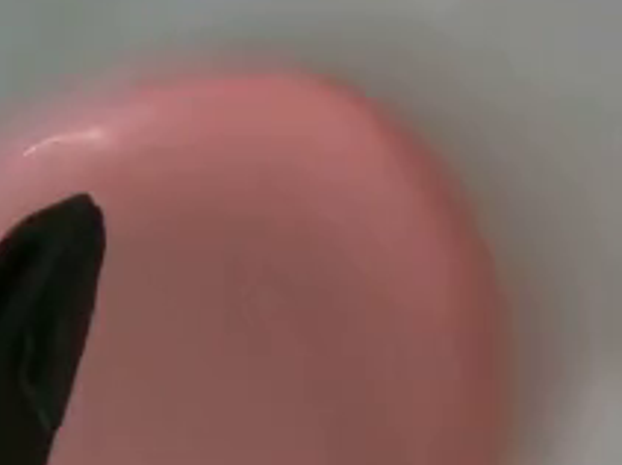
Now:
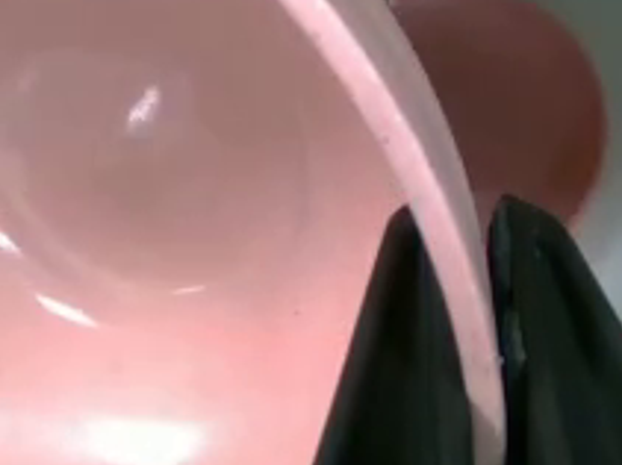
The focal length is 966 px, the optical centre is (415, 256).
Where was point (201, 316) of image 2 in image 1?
out of view
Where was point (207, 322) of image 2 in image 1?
out of view
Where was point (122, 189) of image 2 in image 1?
out of view
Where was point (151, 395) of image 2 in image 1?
out of view
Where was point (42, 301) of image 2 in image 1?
out of view
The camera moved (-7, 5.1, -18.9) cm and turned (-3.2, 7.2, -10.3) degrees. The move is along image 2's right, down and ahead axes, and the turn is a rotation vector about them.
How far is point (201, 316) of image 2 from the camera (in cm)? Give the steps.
In image 1: out of view, so can't triangulate
Estimated depth: about 15.4 cm
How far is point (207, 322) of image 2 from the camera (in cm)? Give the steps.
In image 1: out of view, so can't triangulate
Estimated depth: about 15.3 cm
